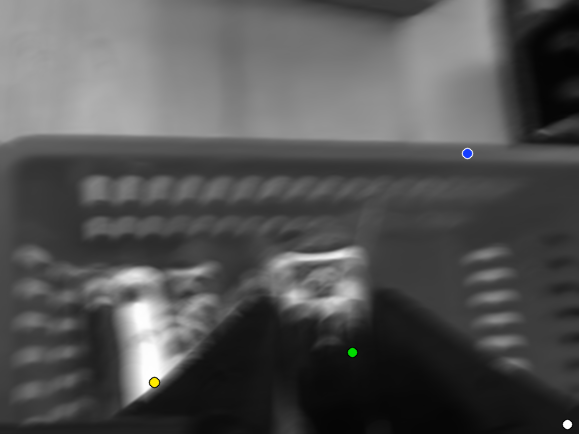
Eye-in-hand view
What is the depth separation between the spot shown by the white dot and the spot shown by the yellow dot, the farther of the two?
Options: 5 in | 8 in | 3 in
3 in
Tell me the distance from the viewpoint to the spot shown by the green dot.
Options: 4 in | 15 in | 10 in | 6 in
4 in
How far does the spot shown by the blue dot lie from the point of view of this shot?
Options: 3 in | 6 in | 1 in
6 in
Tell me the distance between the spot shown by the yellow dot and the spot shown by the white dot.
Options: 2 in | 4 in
4 in
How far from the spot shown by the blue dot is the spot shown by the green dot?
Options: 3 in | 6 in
3 in
